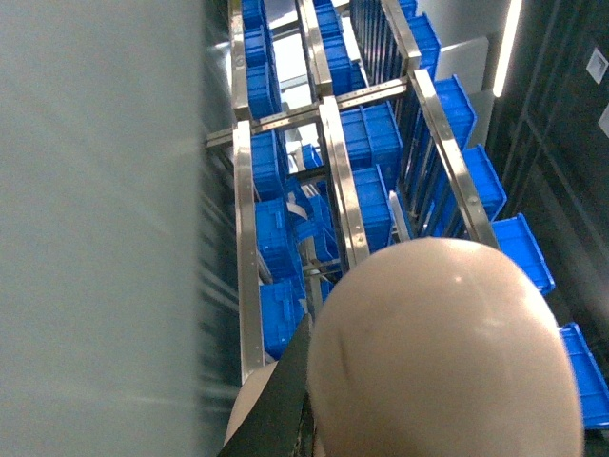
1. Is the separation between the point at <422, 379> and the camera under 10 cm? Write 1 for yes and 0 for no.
1
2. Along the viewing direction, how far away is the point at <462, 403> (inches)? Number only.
2.6
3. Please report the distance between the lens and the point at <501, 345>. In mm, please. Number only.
68
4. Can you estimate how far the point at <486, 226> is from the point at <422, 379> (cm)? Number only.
175.8
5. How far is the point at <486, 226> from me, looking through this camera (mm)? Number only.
1662
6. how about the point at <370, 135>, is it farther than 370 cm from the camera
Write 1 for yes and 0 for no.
0
